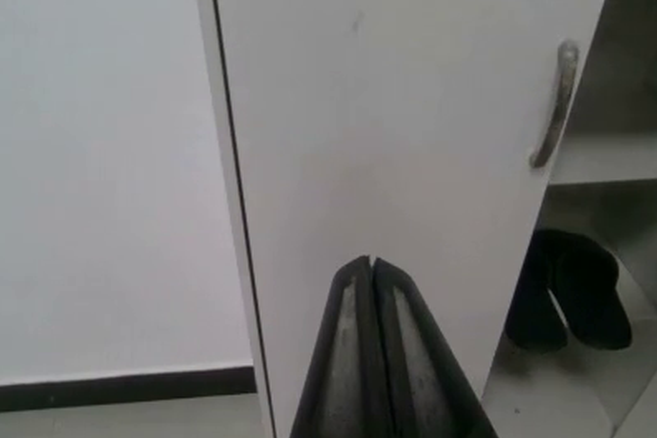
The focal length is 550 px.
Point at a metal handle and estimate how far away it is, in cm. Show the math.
Pixel: (570, 50)
Edges: (540, 167), (573, 41)
Apparent span = sqrt((573 - 540)^2 + (167 - 41)^2) = 130 px
Physical span ≈ 7.8 cm
Distance from the camera = focal length * physical span / apparent span = 550 * 7.8 / 130 = 33.0 cm
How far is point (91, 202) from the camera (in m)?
0.61
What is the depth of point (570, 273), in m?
0.60
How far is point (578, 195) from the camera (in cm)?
68.7
